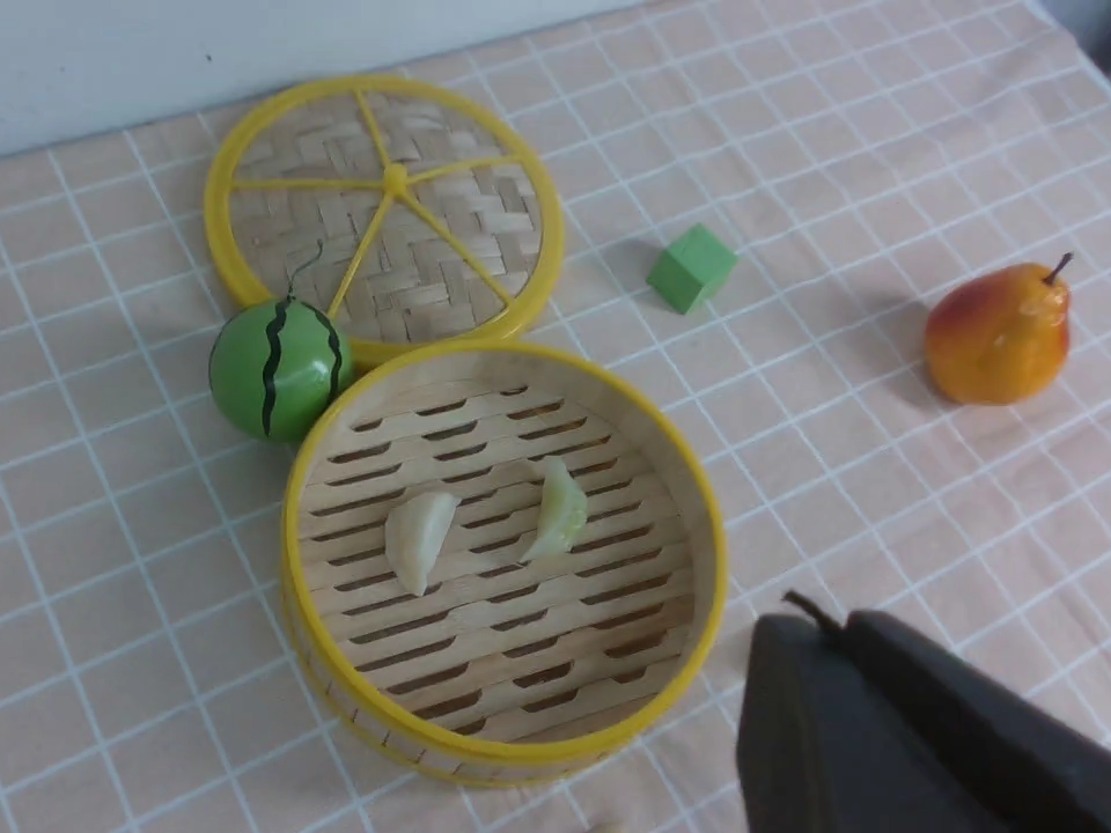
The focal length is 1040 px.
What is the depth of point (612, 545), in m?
0.54
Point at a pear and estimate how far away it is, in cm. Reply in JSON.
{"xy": [999, 336], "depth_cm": 59.9}
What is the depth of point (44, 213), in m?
0.64
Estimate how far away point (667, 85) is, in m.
0.75
